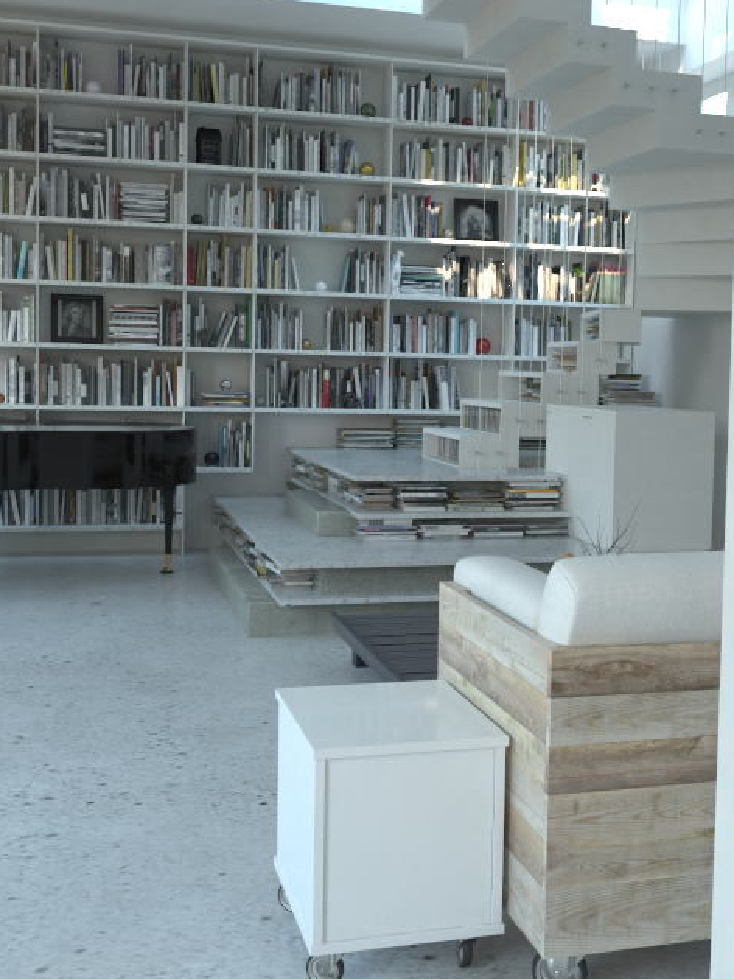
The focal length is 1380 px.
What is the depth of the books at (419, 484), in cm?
703.7
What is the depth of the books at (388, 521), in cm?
684.7
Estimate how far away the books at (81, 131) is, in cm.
829.6
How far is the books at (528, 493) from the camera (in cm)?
721.0
